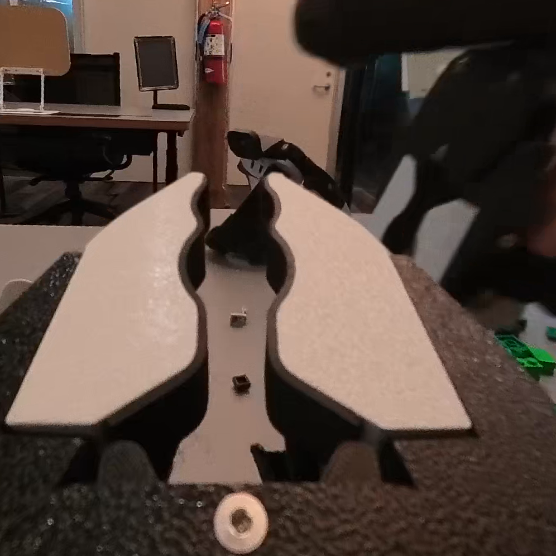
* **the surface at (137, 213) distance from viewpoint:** 103 millimetres
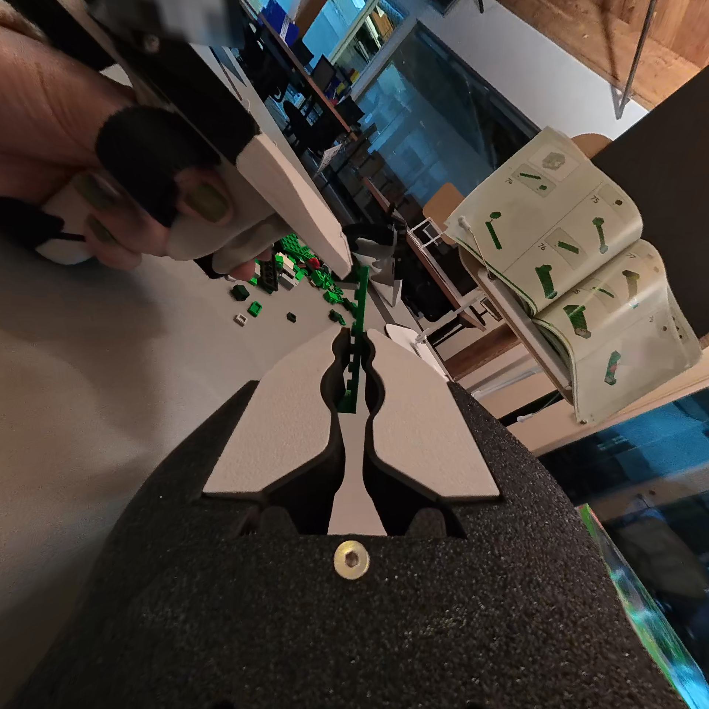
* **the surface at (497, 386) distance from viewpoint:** 492 millimetres
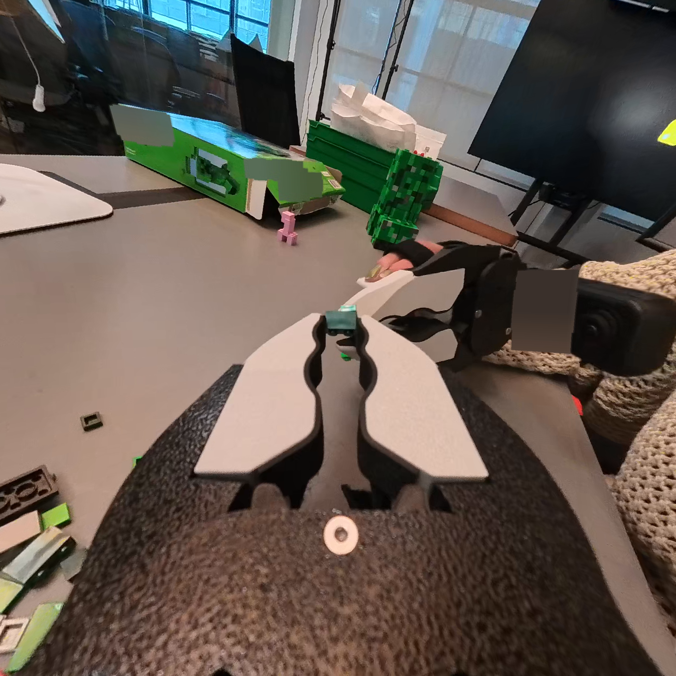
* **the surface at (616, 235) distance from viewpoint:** 3250 millimetres
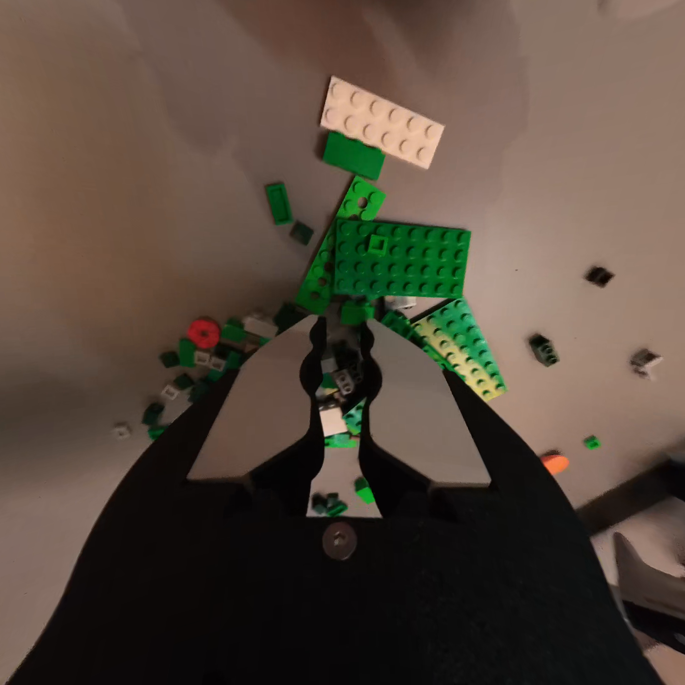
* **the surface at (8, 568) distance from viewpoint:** 233 millimetres
